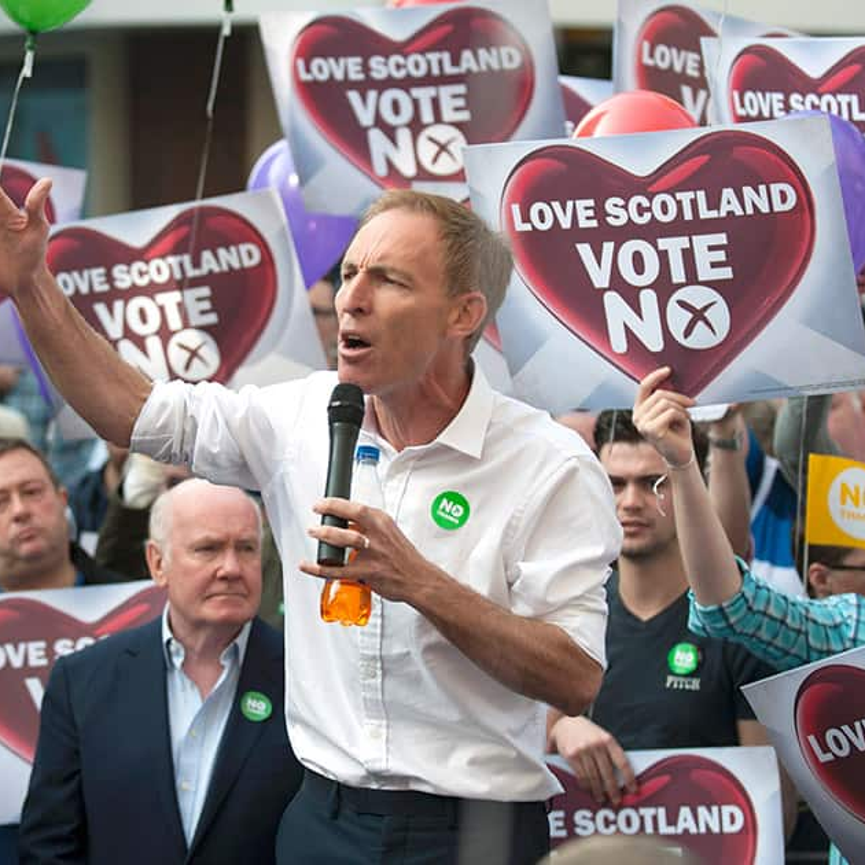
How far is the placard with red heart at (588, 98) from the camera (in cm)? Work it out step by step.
Endpoints: (570, 76), (570, 135)
Actual size ≈ 21.1 cm
Size in pixels = 135 - 76 = 59 px
Focal length ≈ 2030 px
Distance = focal length · actual size / size in pixels = 2030 · 21.1 / 59 = 726.0 cm
